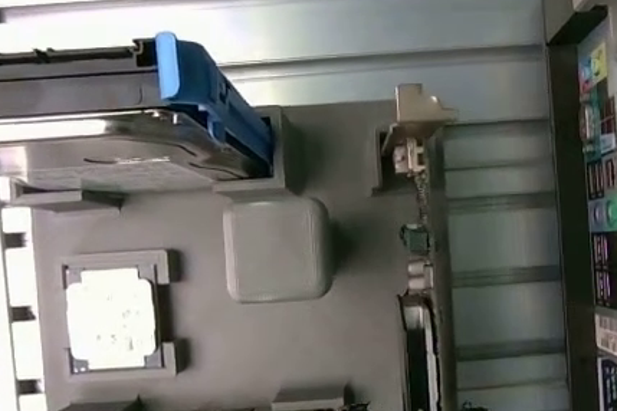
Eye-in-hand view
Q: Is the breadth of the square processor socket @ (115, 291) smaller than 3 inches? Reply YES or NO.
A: YES
